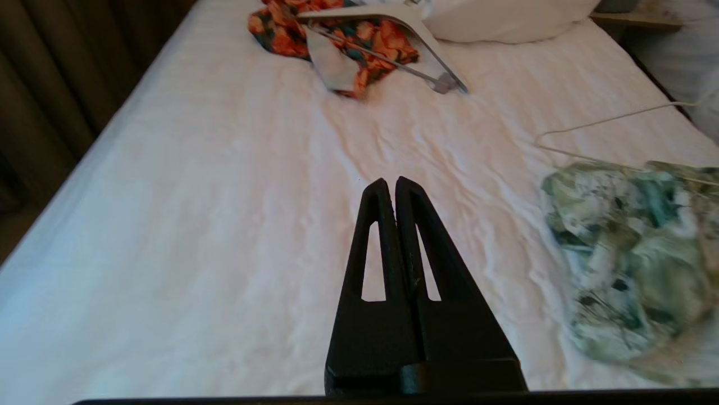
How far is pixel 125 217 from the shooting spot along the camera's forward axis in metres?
0.45

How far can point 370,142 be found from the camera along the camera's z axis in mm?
638

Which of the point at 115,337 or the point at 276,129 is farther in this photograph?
the point at 276,129

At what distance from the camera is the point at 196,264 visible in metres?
0.42

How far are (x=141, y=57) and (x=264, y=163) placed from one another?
1493mm

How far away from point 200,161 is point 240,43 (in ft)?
1.33

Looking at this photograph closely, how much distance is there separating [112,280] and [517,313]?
46.8cm

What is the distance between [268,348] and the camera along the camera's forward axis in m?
0.37

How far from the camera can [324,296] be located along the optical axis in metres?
0.42

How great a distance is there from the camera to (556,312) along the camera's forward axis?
448 millimetres

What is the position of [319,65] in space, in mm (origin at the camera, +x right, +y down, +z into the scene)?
(-81, -299, 757)

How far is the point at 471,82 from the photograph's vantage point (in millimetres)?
811

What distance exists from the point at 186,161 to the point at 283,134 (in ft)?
0.53

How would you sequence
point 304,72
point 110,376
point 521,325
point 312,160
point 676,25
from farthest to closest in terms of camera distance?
point 676,25, point 304,72, point 312,160, point 521,325, point 110,376

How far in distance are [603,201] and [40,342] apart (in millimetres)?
685

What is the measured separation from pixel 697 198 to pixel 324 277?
48.4cm

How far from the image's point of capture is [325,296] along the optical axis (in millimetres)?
423

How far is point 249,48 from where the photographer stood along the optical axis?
0.80 m

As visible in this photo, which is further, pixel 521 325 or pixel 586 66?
pixel 586 66

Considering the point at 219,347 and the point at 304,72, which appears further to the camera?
the point at 304,72

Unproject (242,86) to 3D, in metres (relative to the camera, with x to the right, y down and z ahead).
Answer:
(-0.222, -0.233, 0.693)

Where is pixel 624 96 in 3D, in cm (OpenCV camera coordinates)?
(60.6, -25.6, 81.7)

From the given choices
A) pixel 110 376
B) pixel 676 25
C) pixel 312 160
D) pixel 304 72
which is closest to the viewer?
pixel 110 376
